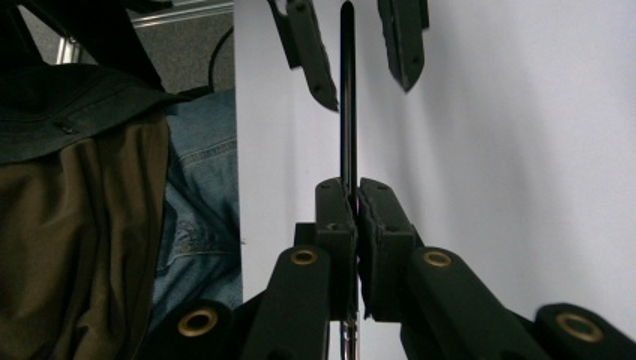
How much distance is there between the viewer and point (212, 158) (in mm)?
325

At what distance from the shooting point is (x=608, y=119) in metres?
0.194

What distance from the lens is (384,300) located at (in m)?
0.076

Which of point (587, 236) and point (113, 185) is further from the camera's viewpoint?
point (113, 185)

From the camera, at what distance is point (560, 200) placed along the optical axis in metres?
0.183

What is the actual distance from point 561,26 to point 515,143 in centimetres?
9.5

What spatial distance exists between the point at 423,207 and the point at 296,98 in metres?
0.111

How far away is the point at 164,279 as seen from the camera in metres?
0.269

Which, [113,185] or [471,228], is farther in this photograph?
[113,185]

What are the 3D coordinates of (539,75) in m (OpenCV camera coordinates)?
(0.143, -0.067, 0.208)

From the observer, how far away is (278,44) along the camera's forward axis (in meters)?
0.241

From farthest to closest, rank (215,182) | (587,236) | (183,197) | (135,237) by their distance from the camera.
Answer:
(215,182) > (183,197) > (135,237) > (587,236)

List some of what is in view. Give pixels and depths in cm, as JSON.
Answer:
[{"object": "stick", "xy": [347, 113], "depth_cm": 10.1}]

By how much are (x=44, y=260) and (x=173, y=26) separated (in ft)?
3.615

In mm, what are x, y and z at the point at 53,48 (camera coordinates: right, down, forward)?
(-847, -420, 1036)

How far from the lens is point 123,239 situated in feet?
0.825

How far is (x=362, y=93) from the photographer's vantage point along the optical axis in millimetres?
220

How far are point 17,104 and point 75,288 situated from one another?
0.171 metres
